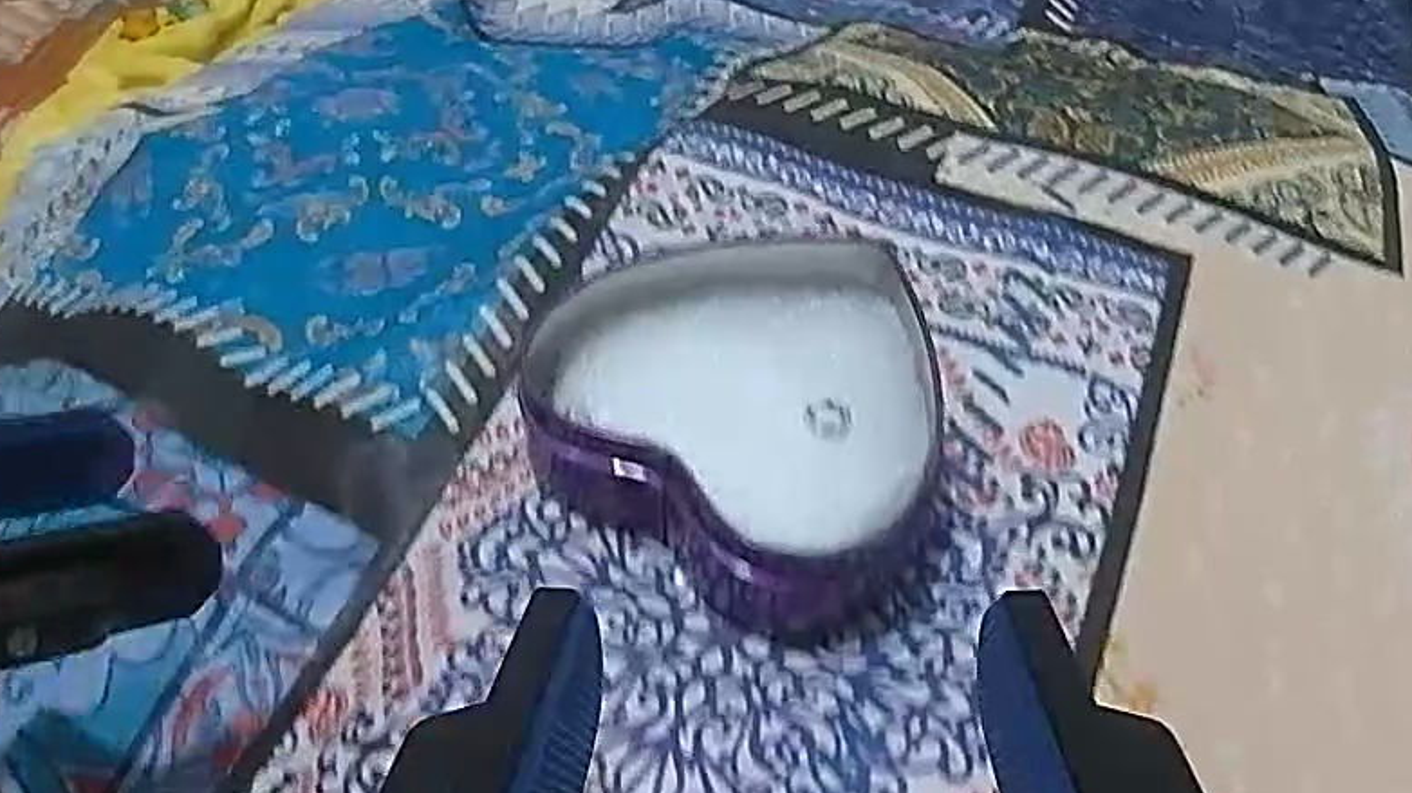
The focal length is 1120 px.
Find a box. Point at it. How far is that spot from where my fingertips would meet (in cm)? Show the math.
Where the fingertips would meet: at (784, 657), depth ≈ 12.9 cm
Box: at (741, 423), depth ≈ 25.2 cm
Ahead = object depth - fingertip depth = 25.2 - 12.9 = 12.3 cm
Right of the fingertips ≈ -0.9 cm
Down from the fingertips ≈ -2.0 cm
Total distance = √(ahead² + right² + down²) = √(12.3² + (-0.9)² + (-2.0)²) = 12.5 cm
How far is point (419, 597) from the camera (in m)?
0.255
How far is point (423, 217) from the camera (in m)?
0.359
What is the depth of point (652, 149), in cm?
35.1
